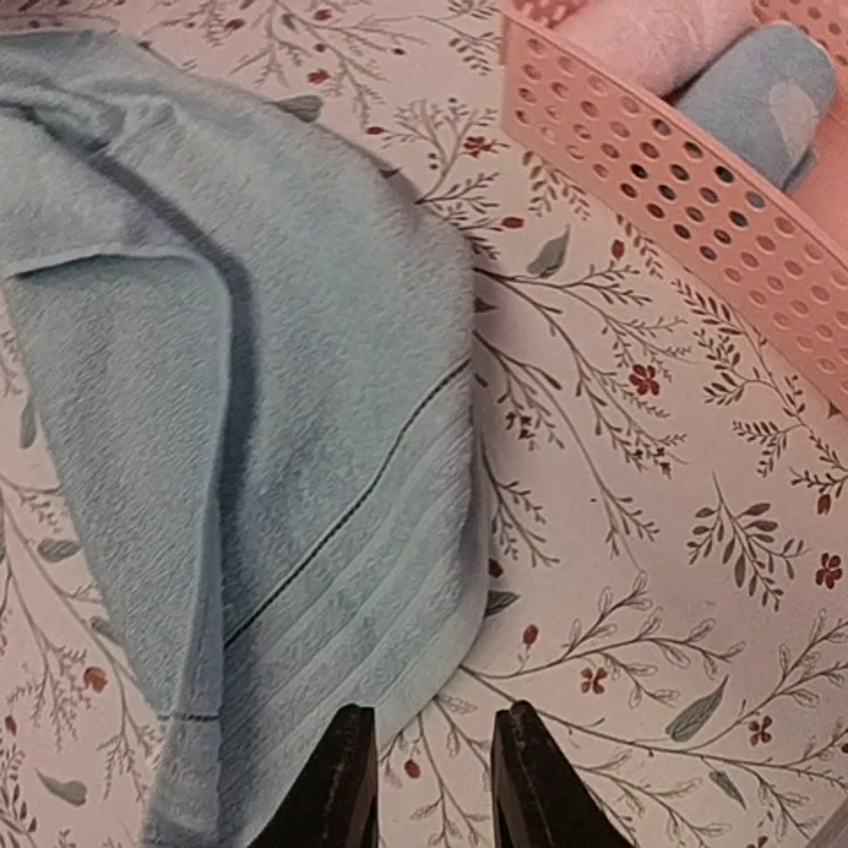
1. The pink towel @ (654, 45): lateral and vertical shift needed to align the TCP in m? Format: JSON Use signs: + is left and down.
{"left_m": -0.102, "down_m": -0.146}
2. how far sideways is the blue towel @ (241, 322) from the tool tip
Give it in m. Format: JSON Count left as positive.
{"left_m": 0.080}
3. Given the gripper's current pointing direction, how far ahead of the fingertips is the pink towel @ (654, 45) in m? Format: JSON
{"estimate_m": 0.211}
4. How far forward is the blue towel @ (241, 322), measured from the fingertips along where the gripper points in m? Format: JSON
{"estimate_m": 0.181}
